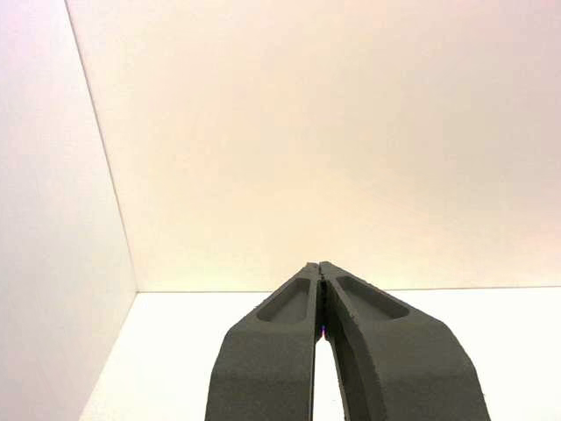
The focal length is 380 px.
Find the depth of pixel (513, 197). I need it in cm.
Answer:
About 59.8 centimetres.
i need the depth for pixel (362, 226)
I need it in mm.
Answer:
About 631 millimetres.
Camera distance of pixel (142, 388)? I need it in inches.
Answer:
About 20.9 inches.
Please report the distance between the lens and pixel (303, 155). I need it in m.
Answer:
About 0.574 metres.
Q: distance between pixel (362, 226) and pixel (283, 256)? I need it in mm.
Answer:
About 145 millimetres.
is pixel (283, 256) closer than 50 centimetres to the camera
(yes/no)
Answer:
No.
